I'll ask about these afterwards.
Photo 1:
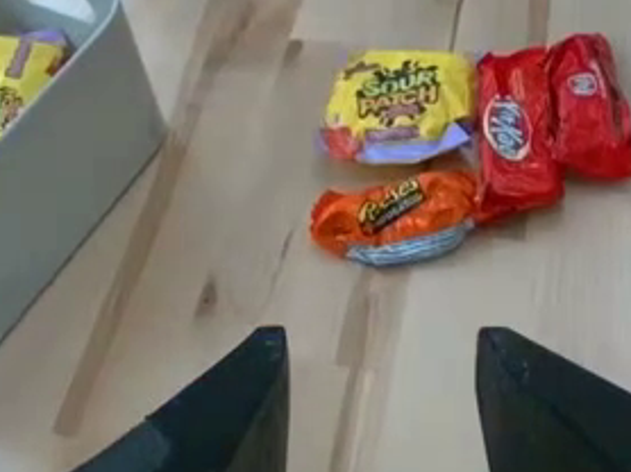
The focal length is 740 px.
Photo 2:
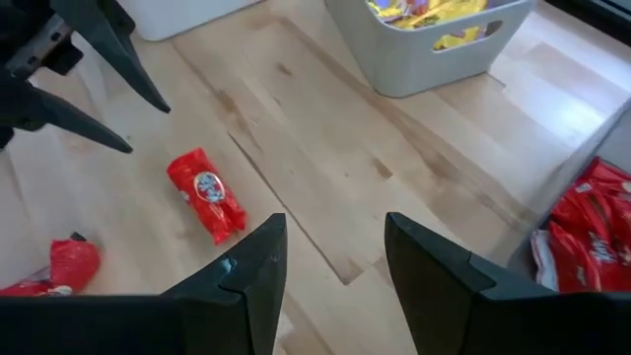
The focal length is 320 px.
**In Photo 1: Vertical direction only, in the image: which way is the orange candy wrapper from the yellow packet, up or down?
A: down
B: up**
A

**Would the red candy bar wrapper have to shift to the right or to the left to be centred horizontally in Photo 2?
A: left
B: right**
B

